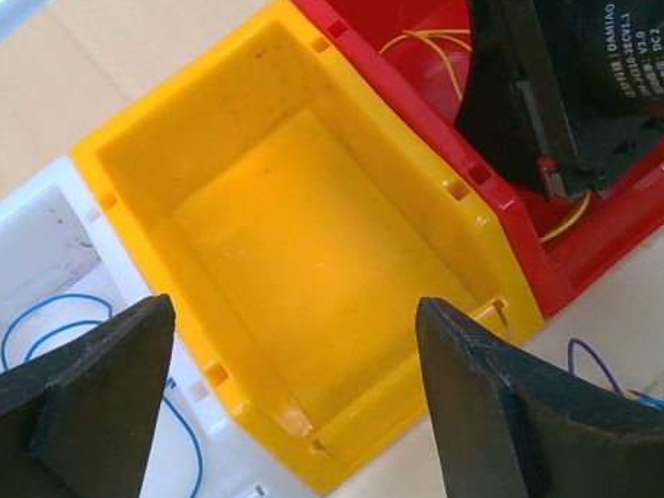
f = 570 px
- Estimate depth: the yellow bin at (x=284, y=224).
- Maybe 302 mm.
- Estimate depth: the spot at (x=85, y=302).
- Maybe 305 mm.
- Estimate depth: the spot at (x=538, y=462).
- Maybe 71 mm.
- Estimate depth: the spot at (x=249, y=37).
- Maybe 258 mm.
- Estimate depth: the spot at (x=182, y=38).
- Maybe 349 mm.
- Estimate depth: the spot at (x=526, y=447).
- Maybe 75 mm.
